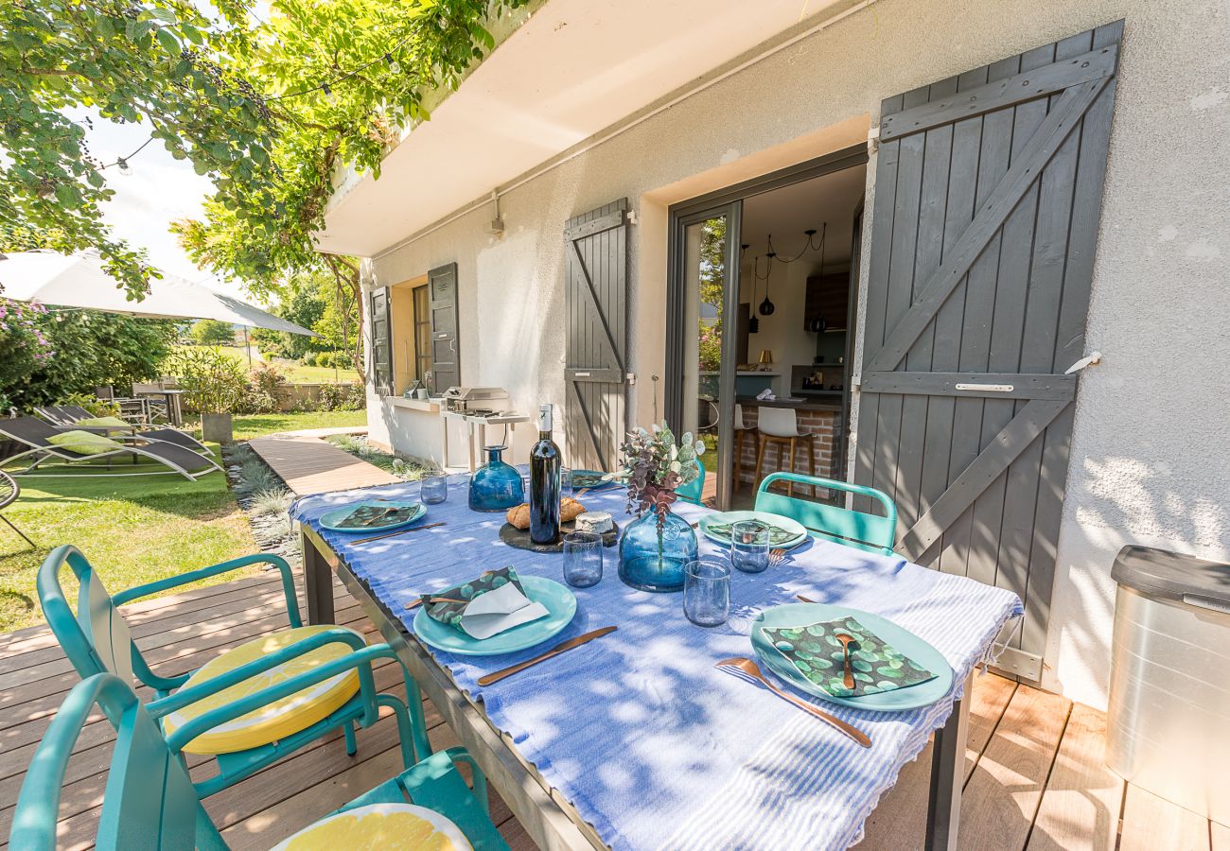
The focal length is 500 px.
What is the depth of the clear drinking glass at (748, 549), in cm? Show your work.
Opposite edges: (751, 519), (751, 573)
Actual size across the view ≈ 12.9 cm
Size in pixels = 573 − 519 = 54 px
Distance from the camera = focal length × actual size ÷ size in pixels = 500 × 12.9 ÷ 54 = 119.4 cm
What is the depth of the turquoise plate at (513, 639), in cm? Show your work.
Opposite edges: (422, 642), (574, 593)
Actual size across the view ≈ 28.9 cm
Size in pixels = √((574 − 422)² + (642 − 593)²) = 160 px
Distance from the camera = focal length × actual size ÷ size in pixels = 500 × 28.9 ÷ 160 = 90.3 cm
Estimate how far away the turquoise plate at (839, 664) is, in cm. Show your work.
Opposite edges: (749, 631), (954, 686)
Actual size across the view ≈ 35.2 cm
Size in pixels = √((954 − 749)² + (686 − 631)²) = 212 px
Distance from the camera = focal length × actual size ÷ size in pixels = 500 × 35.2 ÷ 212 = 83.0 cm
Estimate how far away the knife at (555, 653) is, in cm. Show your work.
Opposite edges: (478, 684), (615, 626)
Actual size across the view ≈ 25.6 cm
Size in pixels = √((615 − 478)² + (684 − 626)²) = 149 px
Distance from the camera = focal length × actual size ÷ size in pixels = 500 × 25.6 ÷ 149 = 85.9 cm
